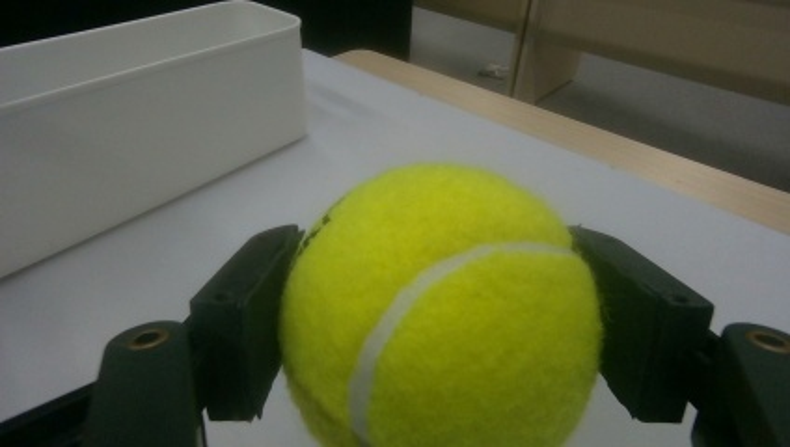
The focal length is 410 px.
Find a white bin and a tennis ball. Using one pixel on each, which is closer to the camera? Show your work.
White bin: pixel (151, 101), depth ≈ 24.5 cm
Tennis ball: pixel (440, 321), depth ≈ 6.0 cm
Depths: 6.0 < 24.5
Closer to the camera: tennis ball
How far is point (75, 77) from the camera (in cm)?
28.4
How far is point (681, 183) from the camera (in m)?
0.347
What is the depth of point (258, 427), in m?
0.178
